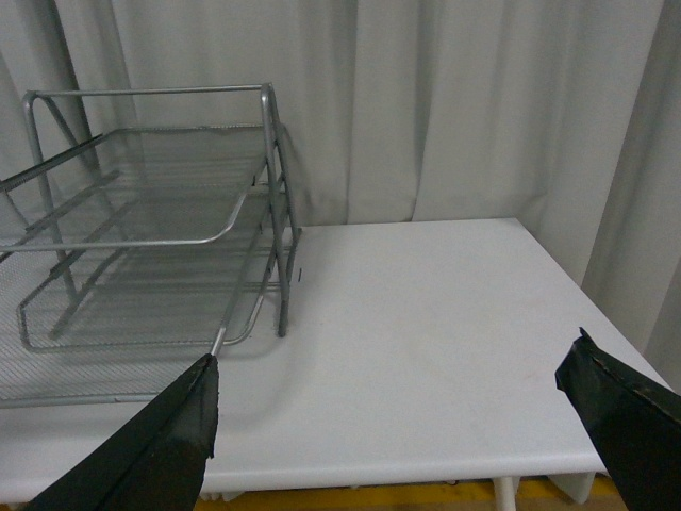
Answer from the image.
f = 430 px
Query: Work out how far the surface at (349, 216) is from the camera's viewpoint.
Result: About 29.3 in
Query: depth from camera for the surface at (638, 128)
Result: About 25.5 in
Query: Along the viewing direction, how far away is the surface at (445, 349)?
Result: About 19.1 in
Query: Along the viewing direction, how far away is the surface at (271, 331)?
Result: About 20.5 in
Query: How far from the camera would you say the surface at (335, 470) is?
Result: About 14.3 in
